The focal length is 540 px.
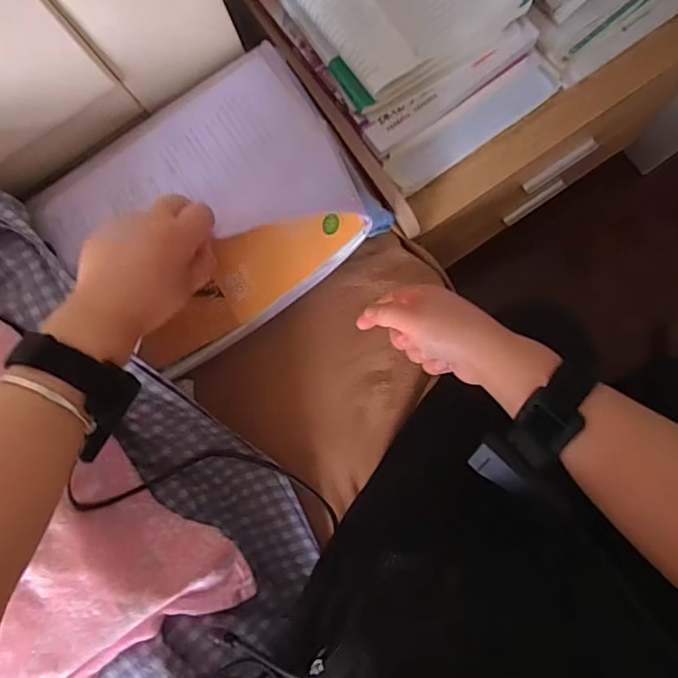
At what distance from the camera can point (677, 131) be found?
34.77 inches

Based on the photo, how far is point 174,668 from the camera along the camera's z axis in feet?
1.51

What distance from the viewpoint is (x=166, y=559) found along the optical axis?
0.46 m

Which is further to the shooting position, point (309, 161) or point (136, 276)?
point (309, 161)

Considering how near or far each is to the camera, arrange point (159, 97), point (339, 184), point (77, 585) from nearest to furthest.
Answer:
1. point (77, 585)
2. point (339, 184)
3. point (159, 97)

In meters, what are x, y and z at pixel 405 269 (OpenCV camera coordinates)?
(0.075, -0.078, 0.603)

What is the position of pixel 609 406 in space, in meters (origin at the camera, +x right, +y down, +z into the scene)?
(0.163, 0.041, 0.323)

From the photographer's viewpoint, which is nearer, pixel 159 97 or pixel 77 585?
pixel 77 585

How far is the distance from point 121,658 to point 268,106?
0.51 m

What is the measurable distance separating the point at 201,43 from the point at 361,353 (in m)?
0.34

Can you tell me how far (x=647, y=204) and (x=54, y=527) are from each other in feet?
7.00

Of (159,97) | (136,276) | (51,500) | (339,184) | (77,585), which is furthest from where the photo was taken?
(159,97)

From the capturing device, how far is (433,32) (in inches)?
21.60

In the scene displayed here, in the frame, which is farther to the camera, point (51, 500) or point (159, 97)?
point (159, 97)

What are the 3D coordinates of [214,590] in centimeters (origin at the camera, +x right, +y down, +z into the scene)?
(-11.4, 22.9, 48.9)

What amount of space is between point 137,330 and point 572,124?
557 millimetres

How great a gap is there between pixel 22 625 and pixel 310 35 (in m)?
0.59

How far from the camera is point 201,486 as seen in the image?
1.818 feet

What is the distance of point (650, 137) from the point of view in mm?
931

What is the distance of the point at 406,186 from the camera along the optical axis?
2.030 ft

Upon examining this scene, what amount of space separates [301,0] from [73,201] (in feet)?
1.01

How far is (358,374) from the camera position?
0.57m

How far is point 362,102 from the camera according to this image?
547mm
